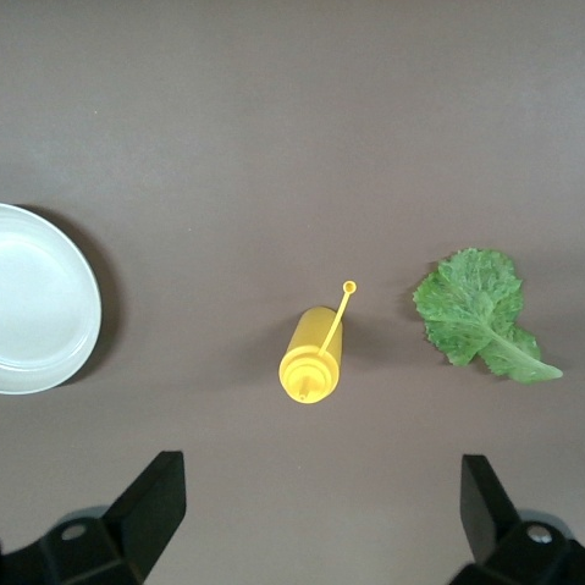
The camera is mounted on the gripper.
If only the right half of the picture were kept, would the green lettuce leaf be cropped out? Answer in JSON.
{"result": "no"}
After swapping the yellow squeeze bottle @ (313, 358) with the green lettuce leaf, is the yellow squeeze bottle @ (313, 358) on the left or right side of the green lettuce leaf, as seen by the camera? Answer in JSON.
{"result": "right"}
